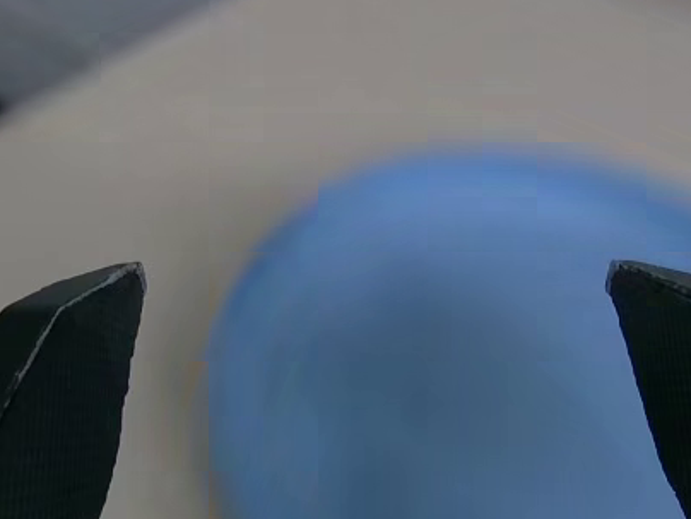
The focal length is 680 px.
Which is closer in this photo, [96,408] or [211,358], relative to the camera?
[96,408]

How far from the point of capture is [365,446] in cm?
18.6

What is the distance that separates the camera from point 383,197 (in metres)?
0.246

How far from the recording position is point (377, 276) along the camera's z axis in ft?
0.751

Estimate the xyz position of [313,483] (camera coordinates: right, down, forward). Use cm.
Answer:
(-0.8, 5.7, 17.5)

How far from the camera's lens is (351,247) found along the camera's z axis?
0.234 metres

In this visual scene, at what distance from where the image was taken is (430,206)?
25.2 cm

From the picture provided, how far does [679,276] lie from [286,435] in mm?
118

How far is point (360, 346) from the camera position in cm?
21.0

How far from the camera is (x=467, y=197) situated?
0.256 m

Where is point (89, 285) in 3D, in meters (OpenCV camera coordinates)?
(-0.033, 0.003, 0.085)

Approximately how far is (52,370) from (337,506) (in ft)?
0.384

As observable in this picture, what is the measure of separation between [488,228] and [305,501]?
0.124 metres

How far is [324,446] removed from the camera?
7.26 inches

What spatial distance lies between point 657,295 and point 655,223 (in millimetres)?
173

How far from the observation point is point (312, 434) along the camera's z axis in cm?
18.6

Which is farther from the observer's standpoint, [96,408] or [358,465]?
[358,465]

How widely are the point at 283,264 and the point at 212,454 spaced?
0.064 m

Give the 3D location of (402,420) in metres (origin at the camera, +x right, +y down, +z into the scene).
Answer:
(0.016, 0.045, 0.193)
